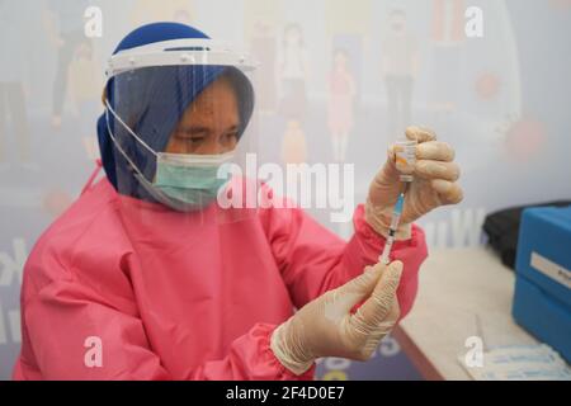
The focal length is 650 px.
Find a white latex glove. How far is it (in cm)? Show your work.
Pixel: (340, 322)
Edges: (279, 359), (400, 278)
Apparent size = √((400 - 279)² + (359 - 278)²) = 146 px
True size ≈ 16.7 cm
Distance = focal length · true size / apparent size = 650 · 16.7 / 146 = 74.3 cm
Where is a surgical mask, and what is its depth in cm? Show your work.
Pixel: (180, 174)
Edges: (109, 133), (220, 190)
Apparent size = √((220 - 109)² + (190 - 133)²) = 125 px
True size ≈ 15.6 cm
Distance = focal length · true size / apparent size = 650 · 15.6 / 125 = 81.1 cm
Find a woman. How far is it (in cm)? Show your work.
Pixel: (201, 251)
Edges: (41, 240), (425, 251)
Apparent size = √((425 - 41)² + (251 - 240)²) = 384 px
True size ≈ 47.8 cm
Distance = focal length · true size / apparent size = 650 · 47.8 / 384 = 80.9 cm
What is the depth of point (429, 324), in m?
0.969
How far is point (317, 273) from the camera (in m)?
0.909
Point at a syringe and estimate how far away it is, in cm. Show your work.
Pixel: (392, 230)
Edges: (383, 263), (402, 193)
Apparent size = √((402 - 383)² + (263 - 193)²) = 73 px
True size ≈ 8.6 cm
Distance = focal length · true size / apparent size = 650 · 8.6 / 73 = 76.6 cm
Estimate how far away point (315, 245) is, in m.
0.936
